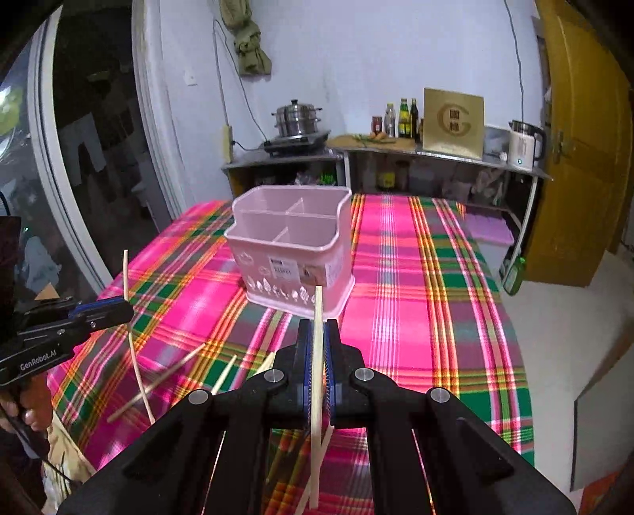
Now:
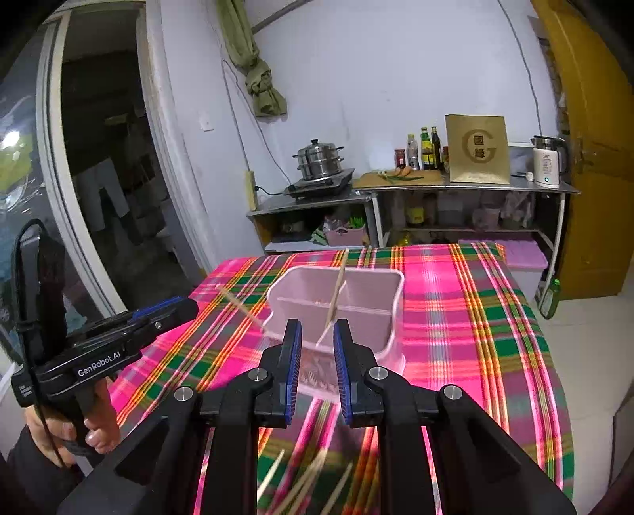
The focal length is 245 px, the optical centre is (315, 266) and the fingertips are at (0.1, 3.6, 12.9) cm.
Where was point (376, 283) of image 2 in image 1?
[326, 196]
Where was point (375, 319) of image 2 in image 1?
[323, 222]
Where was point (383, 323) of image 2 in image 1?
[330, 225]
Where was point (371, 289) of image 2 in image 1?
[321, 200]
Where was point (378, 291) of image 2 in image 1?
[327, 201]
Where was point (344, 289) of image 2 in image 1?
[300, 203]
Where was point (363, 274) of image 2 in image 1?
[316, 191]
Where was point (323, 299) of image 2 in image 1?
[282, 209]
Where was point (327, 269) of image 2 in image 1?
[286, 189]
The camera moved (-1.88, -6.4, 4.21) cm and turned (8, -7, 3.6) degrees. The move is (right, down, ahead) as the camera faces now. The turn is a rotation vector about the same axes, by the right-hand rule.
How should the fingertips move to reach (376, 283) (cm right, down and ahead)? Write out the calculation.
In image 1: (326, 196)
Lens distortion: small
With the camera's turn undone = (326, 196) rotated by (-8, 7, -3.6) degrees = (352, 230)
Disparity in y = 230 - 283 = -53 px
Pixels from centre = 230 - 266 = -36 px
Depth = (focal length * move down - pixels from centre * move ahead) / disparity = (245 * (-6.4) - (-36) * 4.21) / (-53) = (-1568 - (-151.56)) / (-53) = -1416.44 / (-53) = 26.7 cm
Right of the camera ≈ 6.9 cm
Down from the camera ≈ 2.0 cm
From the fingertips = (right, down, depth) - fingertips = (6.9, 2.0, 26.7) - (0.1, 3.6, 12.9) = (6.8, -1.6, 13.8) cm
Between the fingers? no
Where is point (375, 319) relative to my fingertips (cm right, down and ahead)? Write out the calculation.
In image 1: (323, 222)
Lens distortion: small
With the camera's turn undone = (323, 222) rotated by (-8, 7, -3.6) degrees = (351, 255)
Disparity in y = 255 - 319 = -64 px
Pixels from centre = 255 - 266 = -11 px
Depth = (focal length * move down - pixels from centre * move ahead) / disparity = (245 * (-6.4) - (-11) * 4.21) / (-64) = (-1568 - (-46.31)) / (-64) = -1521.69 / (-64) = 23.8 cm
Right of the camera ≈ 6.0 cm
Down from the camera ≈ 5.4 cm
From the fingertips = (right, down, depth) - fingertips = (6.0, 5.4, 23.8) - (0.1, 3.6, 12.9) = (5.9, 1.8, 10.9) cm
Between the fingers? no
